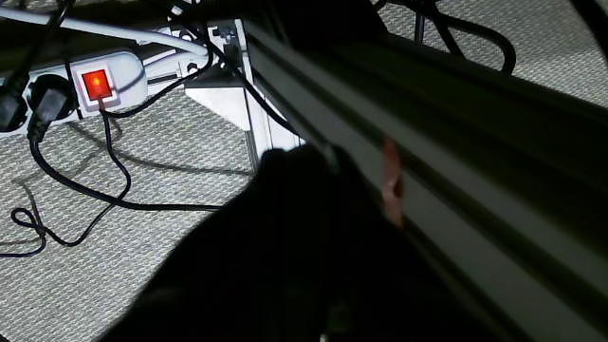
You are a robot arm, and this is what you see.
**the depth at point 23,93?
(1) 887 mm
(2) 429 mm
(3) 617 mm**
(2) 429 mm

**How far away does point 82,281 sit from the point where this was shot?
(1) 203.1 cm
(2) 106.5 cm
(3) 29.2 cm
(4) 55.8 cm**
(4) 55.8 cm

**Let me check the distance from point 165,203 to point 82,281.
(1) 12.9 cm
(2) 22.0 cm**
(1) 12.9 cm

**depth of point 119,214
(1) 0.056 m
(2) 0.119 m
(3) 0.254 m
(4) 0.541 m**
(4) 0.541 m

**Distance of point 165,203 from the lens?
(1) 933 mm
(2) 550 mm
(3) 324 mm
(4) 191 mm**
(2) 550 mm

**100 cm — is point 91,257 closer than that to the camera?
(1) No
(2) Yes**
(2) Yes

